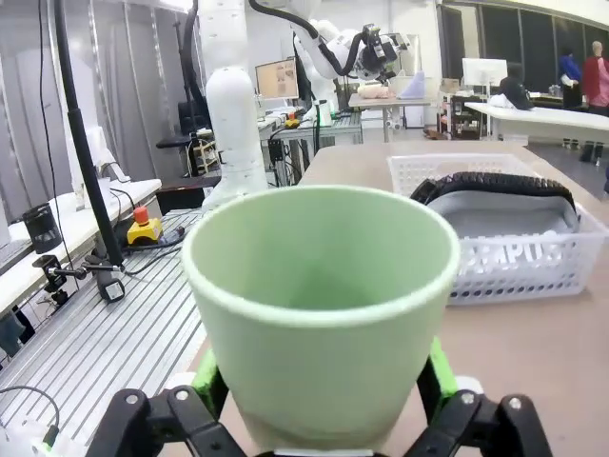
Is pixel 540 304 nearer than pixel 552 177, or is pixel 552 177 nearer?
pixel 540 304

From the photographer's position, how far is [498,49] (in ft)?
15.69

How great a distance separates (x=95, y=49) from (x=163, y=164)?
1604 mm

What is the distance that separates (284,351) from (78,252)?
800 millimetres

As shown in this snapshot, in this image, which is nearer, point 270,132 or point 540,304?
point 540,304

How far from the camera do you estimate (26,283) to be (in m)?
0.53

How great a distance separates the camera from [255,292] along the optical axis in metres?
0.14

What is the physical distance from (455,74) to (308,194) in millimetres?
6182

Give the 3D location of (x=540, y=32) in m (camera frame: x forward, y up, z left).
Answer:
(4.432, 3.731, -4.310)

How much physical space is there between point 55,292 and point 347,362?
767 millimetres

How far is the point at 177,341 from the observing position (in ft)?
1.66

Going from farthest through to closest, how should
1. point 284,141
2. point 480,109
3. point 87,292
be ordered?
point 284,141, point 480,109, point 87,292

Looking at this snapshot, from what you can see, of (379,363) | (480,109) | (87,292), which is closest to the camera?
(379,363)

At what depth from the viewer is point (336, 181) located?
0.68 meters

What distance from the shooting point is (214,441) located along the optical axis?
0.09 meters

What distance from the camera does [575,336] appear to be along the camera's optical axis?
9.10 inches

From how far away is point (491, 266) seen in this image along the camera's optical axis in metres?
0.28

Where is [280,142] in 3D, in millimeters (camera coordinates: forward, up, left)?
(2171, 612, 163)

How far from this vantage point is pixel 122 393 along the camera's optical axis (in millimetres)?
101

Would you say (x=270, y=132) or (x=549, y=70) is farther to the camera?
(x=549, y=70)

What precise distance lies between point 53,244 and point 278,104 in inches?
101.48

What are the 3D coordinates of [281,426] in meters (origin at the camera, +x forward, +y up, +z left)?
(0.103, -0.063, 0.008)

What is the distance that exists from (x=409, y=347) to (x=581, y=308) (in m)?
0.30
